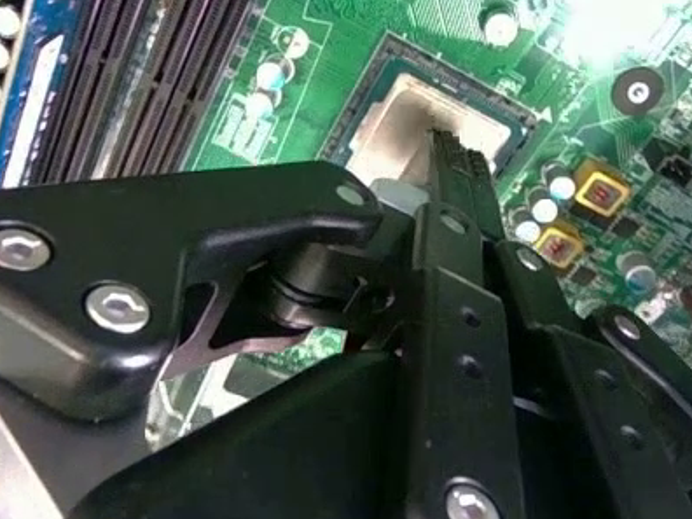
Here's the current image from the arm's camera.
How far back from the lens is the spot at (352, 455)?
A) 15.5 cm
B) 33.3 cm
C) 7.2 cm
C
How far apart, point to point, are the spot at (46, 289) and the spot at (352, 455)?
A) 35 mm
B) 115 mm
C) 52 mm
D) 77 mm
A
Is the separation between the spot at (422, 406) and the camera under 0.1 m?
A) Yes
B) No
A
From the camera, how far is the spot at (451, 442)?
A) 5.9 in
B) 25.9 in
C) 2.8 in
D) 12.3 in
C
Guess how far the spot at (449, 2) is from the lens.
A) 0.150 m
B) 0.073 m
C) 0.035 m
A
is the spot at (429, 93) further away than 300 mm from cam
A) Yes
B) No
B
